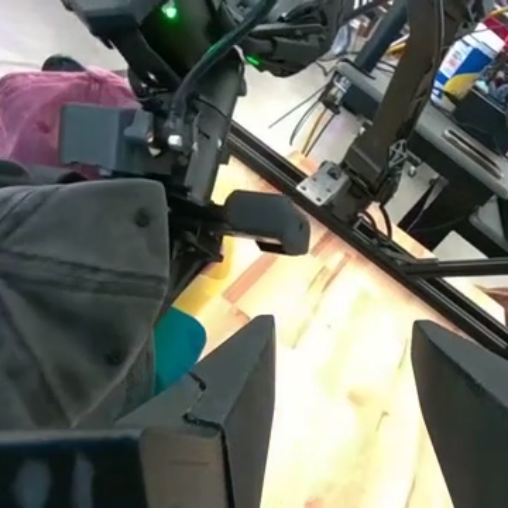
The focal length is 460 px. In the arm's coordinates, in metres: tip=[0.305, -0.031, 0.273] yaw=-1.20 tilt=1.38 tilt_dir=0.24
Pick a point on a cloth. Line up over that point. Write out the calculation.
Cloth: at (14, 134)
Going straight down, the gripper lands: below the image
Error right in the image ≈ -0.170 m
Error up in the image ≈ 0.246 m
Image right, in the arm's axes = (cos(yaw), sin(yaw)) = (cos(-1.20), sin(-1.20)) = (0.362, -0.932)
Image up, in the arm's axes = (-sin(yaw), cos(yaw)) = (0.932, 0.362)
Move = error right × image right + error up × image up = -0.170 × (0.362, -0.932) + 0.246 × (0.932, 0.362) = (0.168, 0.247) m
Target = tip + move = (0.305, -0.031) + (0.168, 0.247) = (0.473, 0.216) m
Distance to move = √(0.168² + 0.247²) = 0.299 m
Lined up to begin with (within 0.02 m)? 0.299 ≥ 0.02, so no
